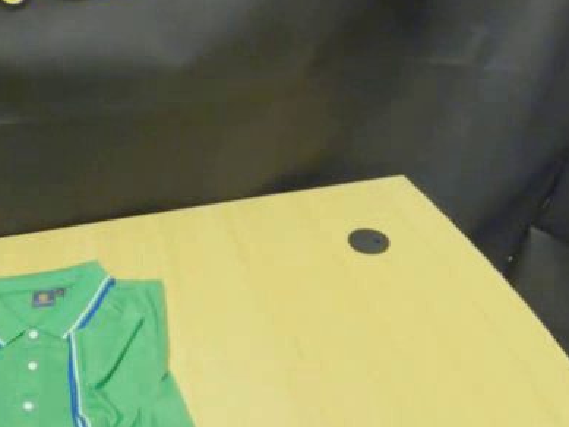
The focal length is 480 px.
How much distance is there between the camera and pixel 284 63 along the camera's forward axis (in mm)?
588

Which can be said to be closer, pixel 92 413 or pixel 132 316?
pixel 92 413

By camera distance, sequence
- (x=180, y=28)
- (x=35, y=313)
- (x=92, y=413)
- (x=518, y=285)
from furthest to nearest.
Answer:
(x=518, y=285) → (x=180, y=28) → (x=35, y=313) → (x=92, y=413)

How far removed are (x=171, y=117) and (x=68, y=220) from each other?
230 millimetres

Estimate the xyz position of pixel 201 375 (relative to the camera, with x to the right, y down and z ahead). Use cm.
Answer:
(-7.3, 17.5, 41.9)

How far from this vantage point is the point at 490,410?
1.274 ft

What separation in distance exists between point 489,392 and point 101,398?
0.377 meters

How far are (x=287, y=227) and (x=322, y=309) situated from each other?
0.172m

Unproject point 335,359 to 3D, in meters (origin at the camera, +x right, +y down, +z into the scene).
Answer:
(0.057, 0.159, 0.446)

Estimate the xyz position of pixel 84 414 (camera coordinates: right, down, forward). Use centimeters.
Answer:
(-16.5, 20.2, 34.8)

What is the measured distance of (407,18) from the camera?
597 millimetres

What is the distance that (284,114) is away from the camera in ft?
2.094

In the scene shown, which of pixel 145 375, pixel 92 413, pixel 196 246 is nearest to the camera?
pixel 92 413

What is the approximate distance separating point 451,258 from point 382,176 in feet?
0.735

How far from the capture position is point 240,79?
1.916ft

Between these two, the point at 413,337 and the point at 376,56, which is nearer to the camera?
the point at 413,337

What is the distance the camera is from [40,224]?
0.613 metres

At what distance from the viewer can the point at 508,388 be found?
411mm

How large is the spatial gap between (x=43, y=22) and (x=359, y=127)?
462 millimetres

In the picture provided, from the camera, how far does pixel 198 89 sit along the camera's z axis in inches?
22.57

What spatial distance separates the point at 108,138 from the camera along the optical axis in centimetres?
57.2

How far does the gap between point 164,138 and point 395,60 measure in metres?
0.354
